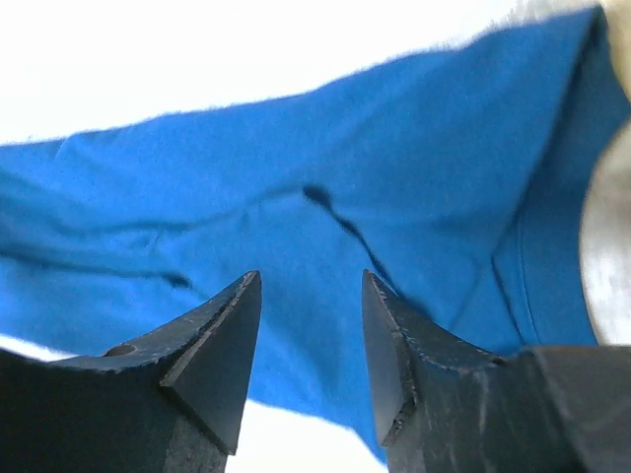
### aim check on the blue fabric seen at (432, 171), tolerance 2 centimetres
A: Yes
B: No
B: No

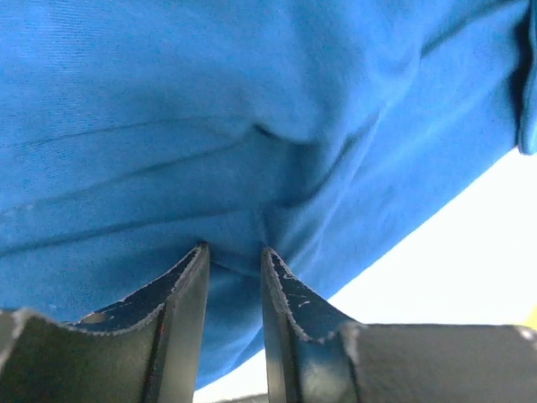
### aim check on the blue fabric seen at (139, 128), tolerance 3.2 centimetres
A: No
B: Yes
A: No

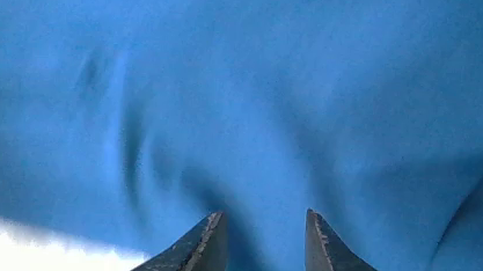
### aim check on the blue fabric seen at (411, 65), tolerance 3 centimetres
A: Yes
B: No
B: No

